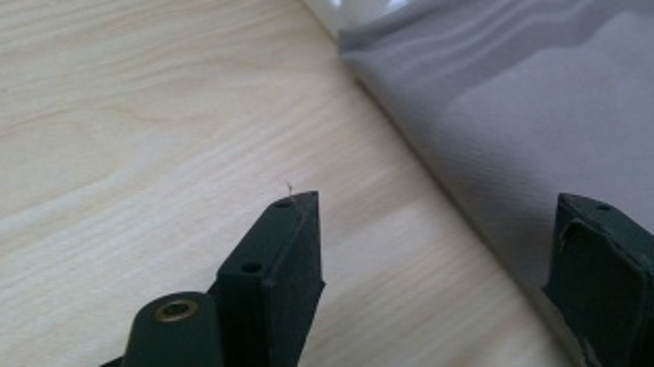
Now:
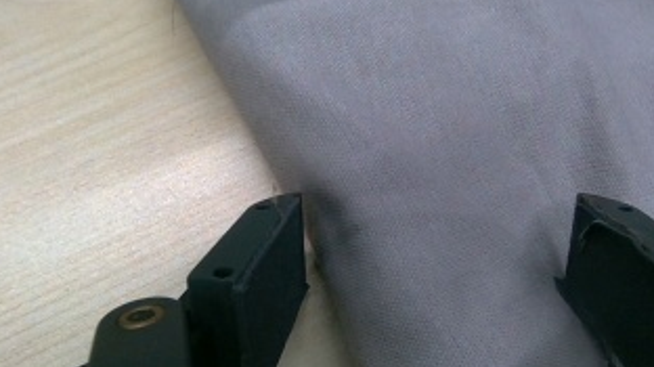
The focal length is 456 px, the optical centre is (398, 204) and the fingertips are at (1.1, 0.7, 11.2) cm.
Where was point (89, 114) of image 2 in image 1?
[303, 181]
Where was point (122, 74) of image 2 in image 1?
[321, 146]
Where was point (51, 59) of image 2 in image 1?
[259, 137]
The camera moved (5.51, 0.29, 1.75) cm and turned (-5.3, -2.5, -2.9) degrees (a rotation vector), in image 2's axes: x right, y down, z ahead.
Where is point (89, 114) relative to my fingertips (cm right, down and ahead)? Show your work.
Same point in image 1: (303, 181)
Lens distortion: small
Corrected for the turn = (303, 181) rotated by (5.3, 2.5, 2.9) degrees = (325, 134)
Parallax in x = 325 - 89 = 236 px
Pixels from centre = 325 - 398 = -73 px
Depth = (focal length * move right - pixels from centre * move ahead) / parallax = (456 * 5.51 - (-73) * 1.75) / 236 = (2512.56 - (-127.75)) / 236 = 2640.31 / 236 = 11.2 cm
Right of the camera = (x - centre x) * depth / focal length = (89 - 398) * 11.2 / 456 = -7.6 cm
Down from the camera = (y - centre y) * depth / focal length = (114 - 204) * 11.2 / 456 = -2.2 cm
From the fingertips = (right, down, depth) - fingertips = (-7.6, -2.2, 11.2) - (1.1, 0.7, 11.2) = (-8.7, -2.9, 0.0) cm
If I closed now, would that point be between the fingertips? no
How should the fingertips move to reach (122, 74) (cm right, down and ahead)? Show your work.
Same point in image 1: (321, 146)
Lens distortion: small
Corrected for the turn = (321, 146) rotated by (5.3, 2.5, 2.9) degrees = (344, 100)
Parallax in x = 344 - 122 = 222 px
Pixels from centre = 344 - 398 = -54 px
Depth = (focal length * move right - pixels from centre * move ahead) / parallax = (456 * 5.51 - (-54) * 1.75) / 222 = (2512.56 - (-94.5)) / 222 = 2607.06 / 222 = 11.7 cm
Right of the camera = (x - centre x) * depth / focal length = (122 - 398) * 11.7 / 456 = -7.1 cm
Down from the camera = (y - centre y) * depth / focal length = (74 - 204) * 11.7 / 456 = -3.3 cm
From the fingertips = (right, down, depth) - fingertips = (-7.1, -3.3, 11.7) - (1.1, 0.7, 11.2) = (-8.2, -4.0, 0.5) cm
If I closed now, would that point be between the fingertips? no
